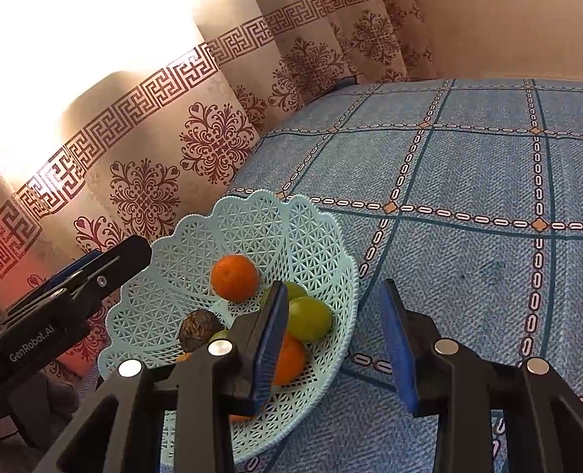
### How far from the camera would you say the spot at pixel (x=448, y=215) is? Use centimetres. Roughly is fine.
22

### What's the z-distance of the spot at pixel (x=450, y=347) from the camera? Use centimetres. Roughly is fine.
7

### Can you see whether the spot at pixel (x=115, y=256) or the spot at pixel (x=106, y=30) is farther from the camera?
spot at pixel (x=106, y=30)

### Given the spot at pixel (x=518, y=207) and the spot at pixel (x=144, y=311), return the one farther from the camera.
spot at pixel (x=144, y=311)

